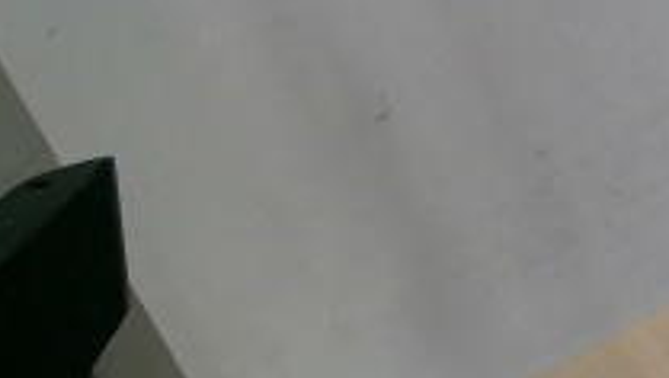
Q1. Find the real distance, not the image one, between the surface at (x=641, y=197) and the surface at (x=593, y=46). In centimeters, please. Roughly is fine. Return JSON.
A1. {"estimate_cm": 5}

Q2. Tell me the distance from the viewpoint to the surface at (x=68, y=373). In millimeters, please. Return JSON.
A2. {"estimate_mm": 85}

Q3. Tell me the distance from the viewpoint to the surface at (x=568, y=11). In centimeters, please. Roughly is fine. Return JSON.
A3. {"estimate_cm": 22}

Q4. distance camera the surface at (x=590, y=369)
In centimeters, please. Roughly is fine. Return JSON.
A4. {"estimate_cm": 26}

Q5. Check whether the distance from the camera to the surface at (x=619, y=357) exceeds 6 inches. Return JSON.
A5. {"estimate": true}

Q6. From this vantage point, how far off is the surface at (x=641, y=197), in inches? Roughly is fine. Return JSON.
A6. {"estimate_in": 9}

